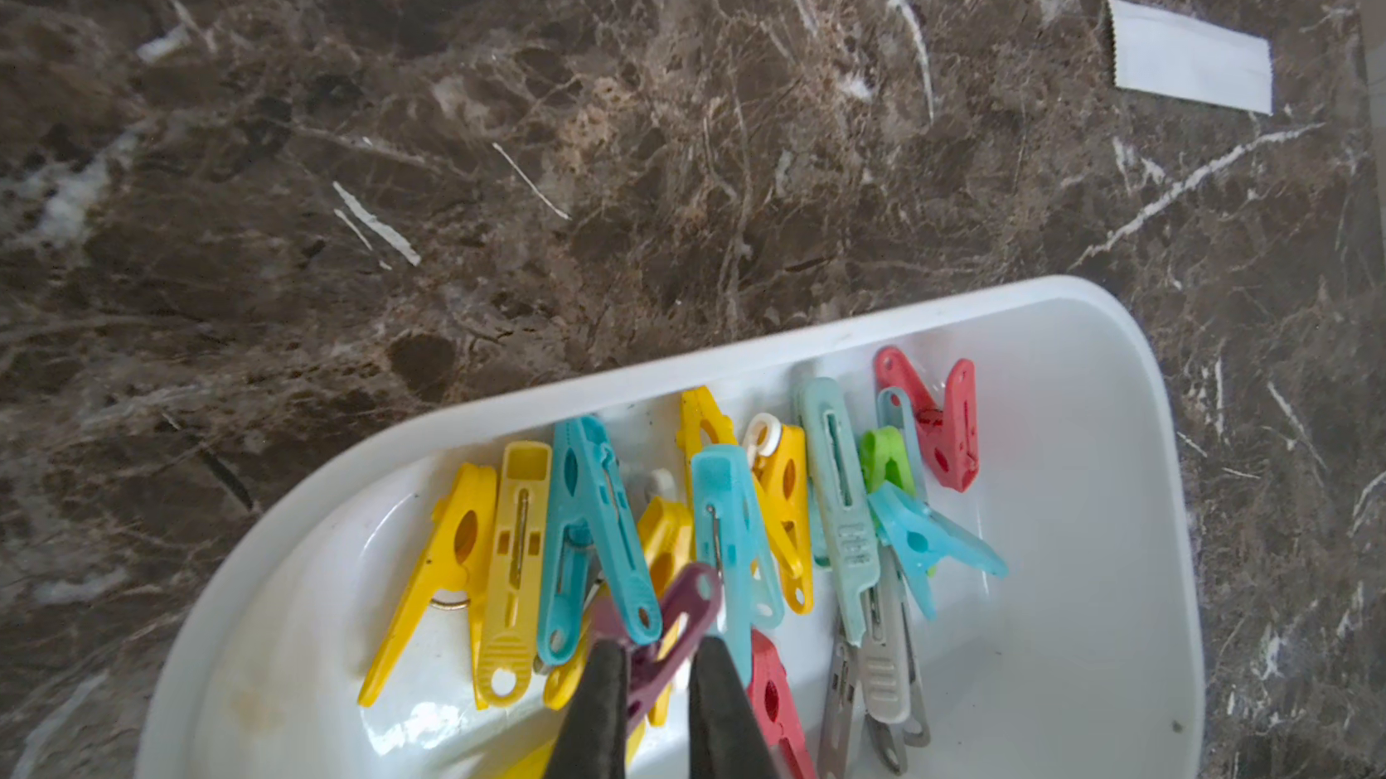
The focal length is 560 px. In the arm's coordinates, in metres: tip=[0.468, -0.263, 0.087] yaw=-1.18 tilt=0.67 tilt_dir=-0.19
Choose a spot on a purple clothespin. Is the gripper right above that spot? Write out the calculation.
Purple clothespin: at (685, 608)
Going straight down, the gripper lands at: (587, 598)
Offset right in the picture ≈ 0.020 m
Offset up in the picture ≈ -0.001 m
Picture right, in the arm's axes = (cos(yaw), sin(yaw)) = (cos(-1.18), sin(-1.18)) = (0.381, -0.925)
Picture up, in the arm's axes = (-sin(yaw), cos(yaw)) = (0.925, 0.381)
Move = offset right × picture right + offset up × picture up = 0.020 × (0.381, -0.925) + (-0.001) × (0.925, 0.381) = (0.007, -0.019) m
Target = tip + move = (0.468, -0.263) + (0.007, -0.019) = (0.475, -0.282) m
Length of the move = √(0.007² + (-0.019)²) = 0.02025 m
Lined up (within 0.02 m)? 0.02025 ≥ 0.02, so no
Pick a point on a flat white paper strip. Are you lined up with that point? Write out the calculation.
Flat white paper strip: at (1192, 59)
Going straight down, the gripper lands at: (587, 598)
Offset right in the picture ≈ 0.332 m
Offset up in the picture ≈ 0.212 m
Picture right, in the arm's axes = (cos(yaw), sin(yaw)) = (cos(-1.18), sin(-1.18)) = (0.381, -0.925)
Picture up, in the arm's axes = (-sin(yaw), cos(yaw)) = (0.925, 0.381)
Move = offset right × picture right + offset up × picture up = 0.332 × (0.381, -0.925) + 0.212 × (0.925, 0.381) = (0.323, -0.226) m
Target = tip + move = (0.468, -0.263) + (0.323, -0.226) = (0.791, -0.489) m
Length of the move = √(0.323² + (-0.226)²) = 0.394 m
Lined up (within 0.02 m)? 0.394 ≥ 0.02, so no
